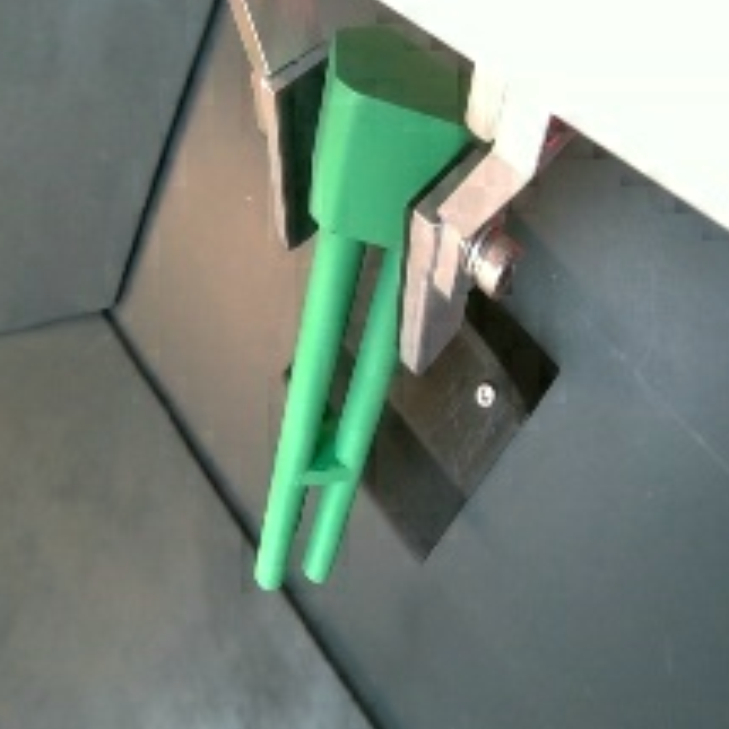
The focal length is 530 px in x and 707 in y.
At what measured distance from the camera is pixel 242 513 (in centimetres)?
41.2

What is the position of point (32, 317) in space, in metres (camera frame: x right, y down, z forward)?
(-0.285, -0.031, 0.438)

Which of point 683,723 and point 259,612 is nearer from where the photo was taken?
point 683,723

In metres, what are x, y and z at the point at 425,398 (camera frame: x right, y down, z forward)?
(0.036, 0.015, 0.317)

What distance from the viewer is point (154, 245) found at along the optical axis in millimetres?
419

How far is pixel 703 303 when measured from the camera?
0.252 m

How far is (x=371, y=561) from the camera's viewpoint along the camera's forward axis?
0.361m

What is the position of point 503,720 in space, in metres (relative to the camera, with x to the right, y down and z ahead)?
(0.087, 0.167, 0.330)

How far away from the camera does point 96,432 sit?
42.1 centimetres

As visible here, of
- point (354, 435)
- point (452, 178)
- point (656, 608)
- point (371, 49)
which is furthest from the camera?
point (656, 608)

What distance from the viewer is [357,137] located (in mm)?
116

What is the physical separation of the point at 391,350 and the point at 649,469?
0.610 ft

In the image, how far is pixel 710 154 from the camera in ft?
0.207

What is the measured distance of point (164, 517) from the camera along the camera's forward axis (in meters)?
0.403

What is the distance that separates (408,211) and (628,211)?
0.196 meters

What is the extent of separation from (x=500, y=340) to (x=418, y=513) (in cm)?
9.6

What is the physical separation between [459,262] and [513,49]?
3.4cm

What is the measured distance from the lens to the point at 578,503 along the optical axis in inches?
11.44

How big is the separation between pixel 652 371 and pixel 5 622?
44.7 cm

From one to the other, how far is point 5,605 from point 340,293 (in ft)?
1.268

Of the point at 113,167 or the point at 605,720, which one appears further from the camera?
the point at 113,167

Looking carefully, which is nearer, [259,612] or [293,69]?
[293,69]

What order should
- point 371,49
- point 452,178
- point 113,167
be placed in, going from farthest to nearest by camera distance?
point 113,167, point 371,49, point 452,178
